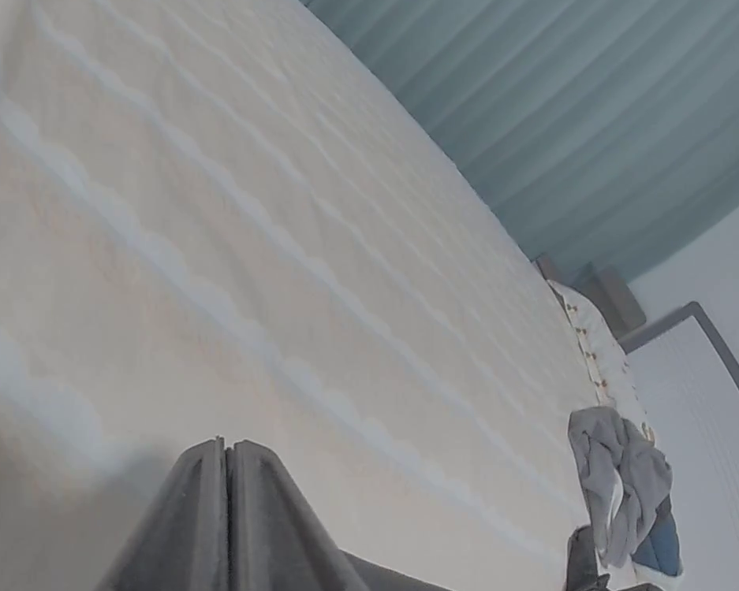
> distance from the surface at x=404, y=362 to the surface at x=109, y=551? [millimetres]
217
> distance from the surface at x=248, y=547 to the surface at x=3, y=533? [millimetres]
69
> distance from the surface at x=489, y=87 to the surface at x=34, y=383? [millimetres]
1501
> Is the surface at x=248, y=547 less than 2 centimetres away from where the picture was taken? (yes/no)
No
